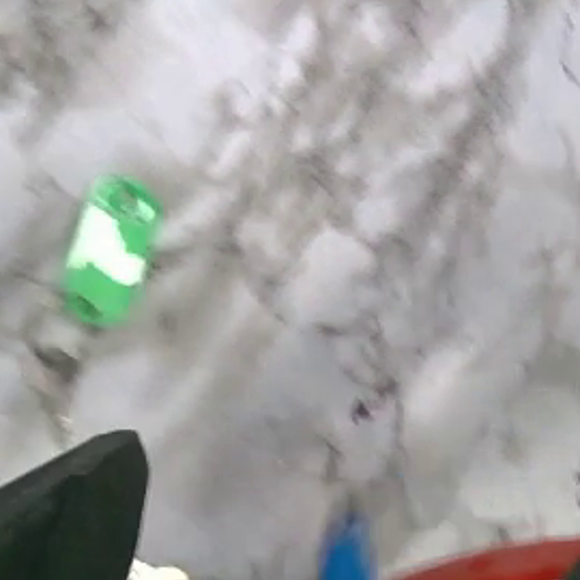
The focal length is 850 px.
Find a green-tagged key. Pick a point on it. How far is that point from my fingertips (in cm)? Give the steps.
Where the fingertips would meet: pixel (372, 456), depth ≈ 14.9 cm
Green-tagged key: pixel (119, 220), depth ≈ 27.3 cm
Ahead = object depth − fingertip depth = 27.3 − 14.9 = 12.4 cm
Right of the fingertips ≈ -8.8 cm
Down from the fingertips ≈ -6.1 cm
Distance = √(ahead² + right² + down²) = √(12.4² + (-8.8)² + (-6.1)²) = 16.4 cm
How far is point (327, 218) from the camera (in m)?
0.32
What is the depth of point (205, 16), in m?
0.29
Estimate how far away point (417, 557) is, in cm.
35.1
